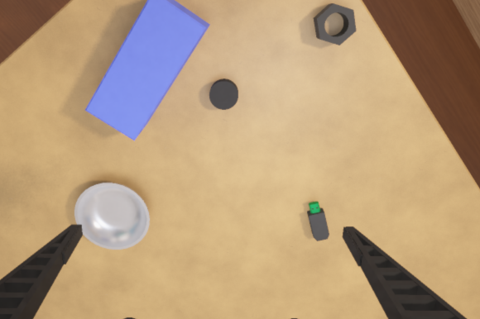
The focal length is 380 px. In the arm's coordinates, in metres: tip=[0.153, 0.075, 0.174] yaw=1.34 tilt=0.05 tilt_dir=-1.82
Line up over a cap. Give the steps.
Cap: pixel (223, 94)
Going straight down, the gripper lands at: (227, 94)
Gap right in the image: about -0.004 m
Gap up in the image: about -0.001 m
Image right, in the arm's axes = (cos(yaw), sin(yaw)) = (cos(1.34), sin(1.34)) = (0.229, 0.973)
Image up, in the arm's axes = (-sin(yaw), cos(yaw)) = (-0.973, 0.229)
Move = gap right * image right + gap up * image up = -0.004 * (0.229, 0.973) + (-0.001) * (-0.973, 0.229) = (0.000, -0.004) m
New position = tip + move = (0.153, 0.075) + (0.000, -0.004) = (0.153, 0.071) m
Length of the move = sqrt(0.000^2 + (-0.004)^2) = 0.004 m
Already lined up (within 0.02 m)? 0.004 < 0.02, so yes
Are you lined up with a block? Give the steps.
Block: pixel (146, 64)
Going straight down, the gripper lands at: (227, 94)
Gap right in the image: about -0.067 m
Gap up in the image: about 0.032 m
Image right, in the arm's axes = (cos(yaw), sin(yaw)) = (cos(1.34), sin(1.34)) = (0.229, 0.973)
Image up, in the arm's axes = (-sin(yaw), cos(yaw)) = (-0.973, 0.229)
Move = gap right * image right + gap up * image up = -0.067 * (0.229, 0.973) + 0.032 * (-0.973, 0.229) = (-0.046, -0.058) m
New position = tip + move = (0.153, 0.075) + (-0.046, -0.058) = (0.107, 0.017) m
Length of the move = sqrt((-0.046)^2 + (-0.058)^2) = 0.074 m
Lined up (within 0.02 m)? 0.074 >= 0.02, so no
